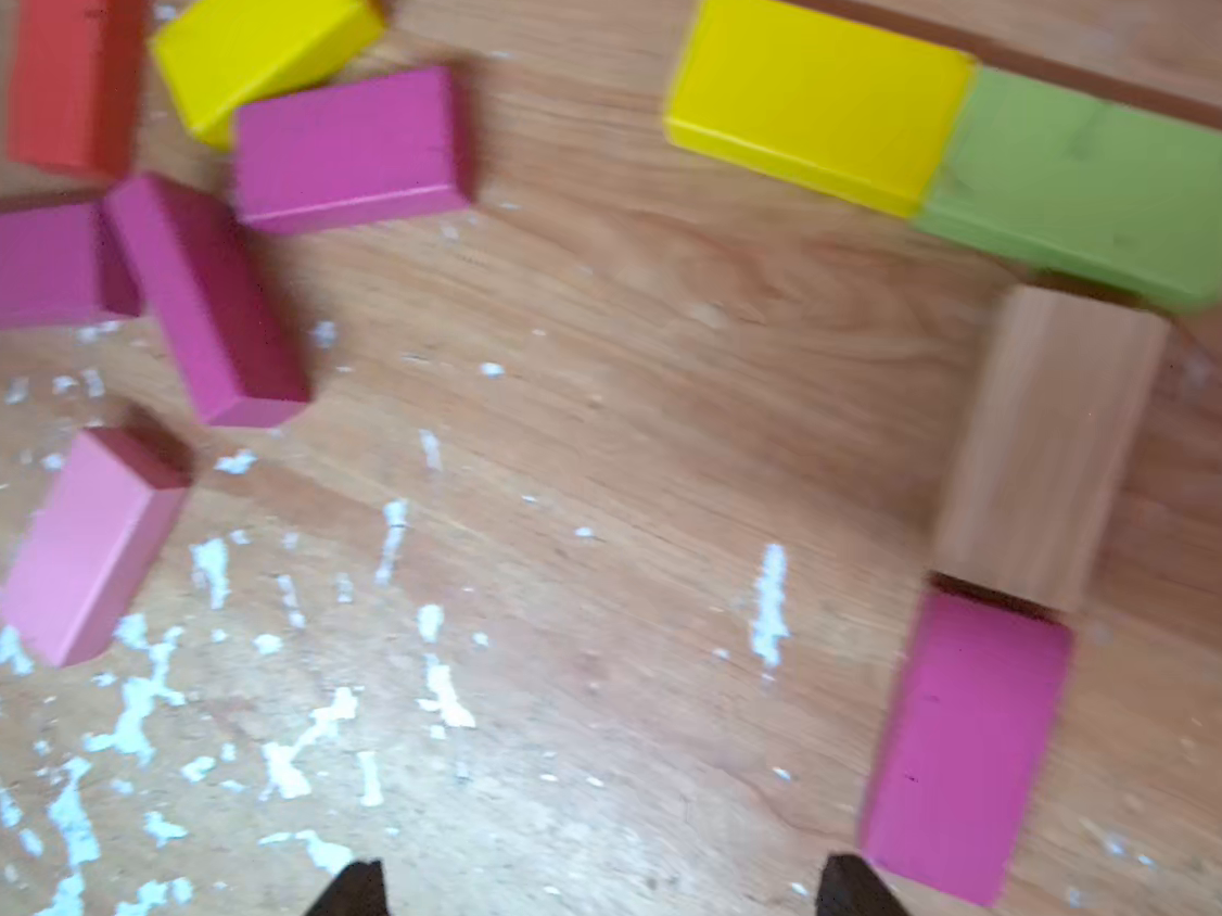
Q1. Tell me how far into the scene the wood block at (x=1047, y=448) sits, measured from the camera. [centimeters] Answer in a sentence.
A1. The estimated depth of the wood block at (x=1047, y=448) from the camera is 15.7 centimeters.

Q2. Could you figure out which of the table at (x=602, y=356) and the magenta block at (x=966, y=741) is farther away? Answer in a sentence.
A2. As for the table at (x=602, y=356) and the magenta block at (x=966, y=741), the farther away is the table.

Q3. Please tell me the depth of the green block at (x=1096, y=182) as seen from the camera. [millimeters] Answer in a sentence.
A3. The distance between the lens and the green block at (x=1096, y=182) is 151 millimeters.

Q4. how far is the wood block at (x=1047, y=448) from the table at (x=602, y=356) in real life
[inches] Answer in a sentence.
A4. The 3D distance between the table at (x=602, y=356) and the wood block at (x=1047, y=448) comes to 4.1 inches.

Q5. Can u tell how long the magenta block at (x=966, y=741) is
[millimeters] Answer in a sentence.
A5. At full length, the magenta block at (x=966, y=741) measures close to 61 millimeters.

